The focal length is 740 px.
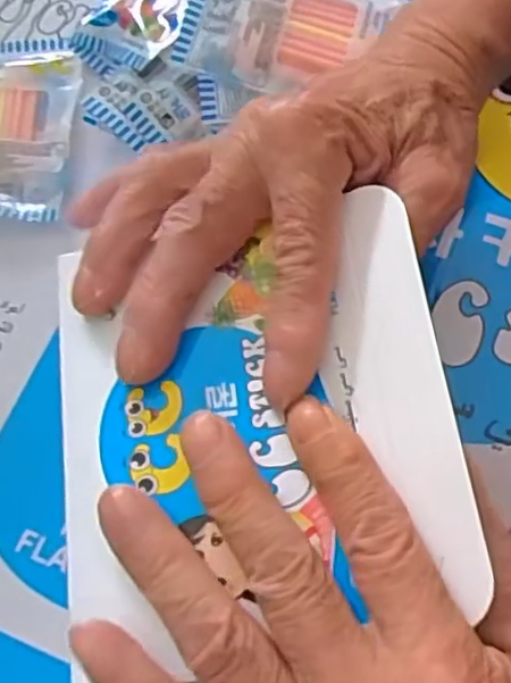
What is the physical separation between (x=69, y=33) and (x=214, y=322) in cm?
22.0

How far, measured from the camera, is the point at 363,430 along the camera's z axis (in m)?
0.225

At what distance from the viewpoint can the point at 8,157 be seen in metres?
0.353

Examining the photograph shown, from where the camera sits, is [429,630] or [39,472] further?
[39,472]

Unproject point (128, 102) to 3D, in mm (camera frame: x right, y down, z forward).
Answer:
(-56, -107, 334)

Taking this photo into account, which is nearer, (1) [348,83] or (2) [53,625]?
(1) [348,83]

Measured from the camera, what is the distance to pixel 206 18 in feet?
1.056

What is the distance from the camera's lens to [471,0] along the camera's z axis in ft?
0.867

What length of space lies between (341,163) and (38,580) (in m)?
0.198

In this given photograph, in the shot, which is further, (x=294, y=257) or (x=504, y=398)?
(x=504, y=398)

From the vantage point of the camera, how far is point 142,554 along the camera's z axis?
0.686 feet

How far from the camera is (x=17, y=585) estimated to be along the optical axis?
0.302 metres

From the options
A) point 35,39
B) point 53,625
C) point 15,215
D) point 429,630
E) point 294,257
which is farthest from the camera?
point 35,39

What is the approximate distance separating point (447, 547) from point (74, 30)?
31.1 cm

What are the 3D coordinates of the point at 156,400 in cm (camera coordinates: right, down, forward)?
(-3.1, 1.8, 23.7)

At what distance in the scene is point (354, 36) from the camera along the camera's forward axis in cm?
32.3

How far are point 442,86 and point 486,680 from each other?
189mm

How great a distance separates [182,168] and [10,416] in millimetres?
137

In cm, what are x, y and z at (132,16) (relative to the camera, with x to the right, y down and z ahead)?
(-5.7, -15.2, 34.6)

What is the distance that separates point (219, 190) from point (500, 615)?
0.151 metres

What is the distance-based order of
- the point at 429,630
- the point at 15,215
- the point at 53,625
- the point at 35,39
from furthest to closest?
the point at 35,39, the point at 15,215, the point at 53,625, the point at 429,630

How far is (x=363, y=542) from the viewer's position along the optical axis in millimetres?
201

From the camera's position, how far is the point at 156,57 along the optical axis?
13.26 inches
